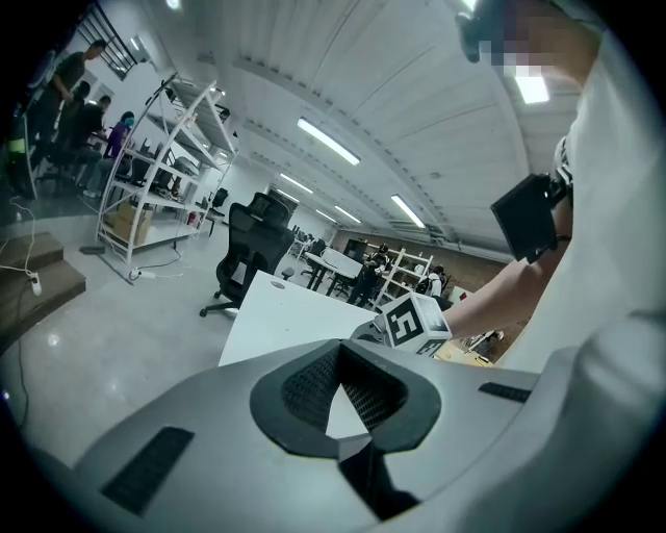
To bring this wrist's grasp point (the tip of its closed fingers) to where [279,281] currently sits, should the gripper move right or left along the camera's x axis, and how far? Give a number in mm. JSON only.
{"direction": "left", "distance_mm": 244}

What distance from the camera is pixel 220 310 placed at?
1.287 m

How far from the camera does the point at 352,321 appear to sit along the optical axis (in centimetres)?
59.8

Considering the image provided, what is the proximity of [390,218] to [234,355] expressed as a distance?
17.525 ft

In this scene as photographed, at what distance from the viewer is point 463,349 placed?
0.959 meters

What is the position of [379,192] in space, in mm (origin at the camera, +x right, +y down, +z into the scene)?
(1104, -1917, 3804)

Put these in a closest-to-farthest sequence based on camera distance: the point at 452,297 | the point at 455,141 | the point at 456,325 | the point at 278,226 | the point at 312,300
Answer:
1. the point at 456,325
2. the point at 312,300
3. the point at 278,226
4. the point at 455,141
5. the point at 452,297

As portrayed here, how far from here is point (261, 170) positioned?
4632 mm

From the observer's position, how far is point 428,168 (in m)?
2.132

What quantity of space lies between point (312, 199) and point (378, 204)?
7.334ft

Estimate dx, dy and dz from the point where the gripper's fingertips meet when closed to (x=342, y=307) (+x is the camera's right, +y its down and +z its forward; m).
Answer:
(0.020, 0.142, 0.602)

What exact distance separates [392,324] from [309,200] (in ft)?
18.301

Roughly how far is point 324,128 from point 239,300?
3.072m

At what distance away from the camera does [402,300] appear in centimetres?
21.3

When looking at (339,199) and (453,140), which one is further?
(339,199)

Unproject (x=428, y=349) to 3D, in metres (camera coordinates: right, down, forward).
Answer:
(0.121, 0.111, 0.177)

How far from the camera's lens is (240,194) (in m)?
4.810

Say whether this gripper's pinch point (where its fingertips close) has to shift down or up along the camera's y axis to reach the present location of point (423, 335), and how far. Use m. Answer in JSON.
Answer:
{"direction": "down", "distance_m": 0.031}

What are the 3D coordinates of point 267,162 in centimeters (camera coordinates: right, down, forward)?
(-229.3, -342.5, 444.8)

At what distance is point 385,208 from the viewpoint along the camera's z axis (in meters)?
4.596

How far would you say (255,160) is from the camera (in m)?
4.339

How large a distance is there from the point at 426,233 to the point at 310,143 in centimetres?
381.8

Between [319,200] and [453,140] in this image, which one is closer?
[453,140]

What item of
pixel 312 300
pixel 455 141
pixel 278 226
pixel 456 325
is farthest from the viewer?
pixel 455 141

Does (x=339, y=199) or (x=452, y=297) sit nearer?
(x=452, y=297)

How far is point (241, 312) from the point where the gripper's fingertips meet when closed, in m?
0.296

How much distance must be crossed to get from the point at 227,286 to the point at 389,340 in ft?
4.017
